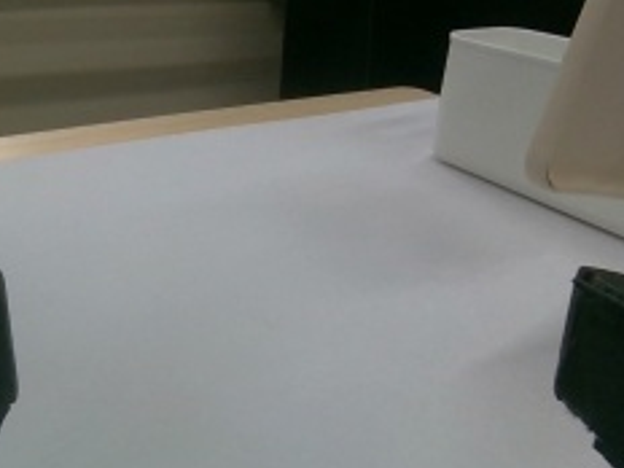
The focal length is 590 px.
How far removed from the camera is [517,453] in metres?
0.227

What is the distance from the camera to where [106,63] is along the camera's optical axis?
5.011 feet

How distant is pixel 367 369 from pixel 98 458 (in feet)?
0.382

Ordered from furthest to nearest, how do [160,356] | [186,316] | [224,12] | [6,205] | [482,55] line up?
1. [224,12]
2. [482,55]
3. [6,205]
4. [186,316]
5. [160,356]

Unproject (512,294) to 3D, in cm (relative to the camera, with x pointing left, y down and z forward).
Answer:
(-10.4, 3.2, 32.5)

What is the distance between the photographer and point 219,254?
0.314 meters

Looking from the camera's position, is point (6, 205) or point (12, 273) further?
point (6, 205)

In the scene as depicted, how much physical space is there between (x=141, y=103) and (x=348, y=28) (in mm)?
620

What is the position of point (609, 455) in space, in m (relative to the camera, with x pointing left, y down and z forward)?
(-0.043, 0.033, 0.091)

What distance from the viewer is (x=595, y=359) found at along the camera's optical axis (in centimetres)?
9.4

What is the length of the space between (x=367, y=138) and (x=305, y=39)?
3.366ft

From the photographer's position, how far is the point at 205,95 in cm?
179.4

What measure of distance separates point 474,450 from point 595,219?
0.236 meters

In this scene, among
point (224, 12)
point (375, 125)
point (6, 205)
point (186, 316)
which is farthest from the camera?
point (224, 12)

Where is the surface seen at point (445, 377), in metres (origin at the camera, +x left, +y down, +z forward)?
(-0.055, 0.061, 0.257)

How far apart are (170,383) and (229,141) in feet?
0.880

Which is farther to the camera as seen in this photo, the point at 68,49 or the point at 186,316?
the point at 68,49

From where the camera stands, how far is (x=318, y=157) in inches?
17.93

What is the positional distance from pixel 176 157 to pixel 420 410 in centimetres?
26.0

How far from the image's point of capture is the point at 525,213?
416 millimetres

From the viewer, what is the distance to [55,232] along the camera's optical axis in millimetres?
305

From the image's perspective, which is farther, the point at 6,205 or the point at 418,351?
the point at 6,205

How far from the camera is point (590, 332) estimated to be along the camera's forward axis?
95 millimetres
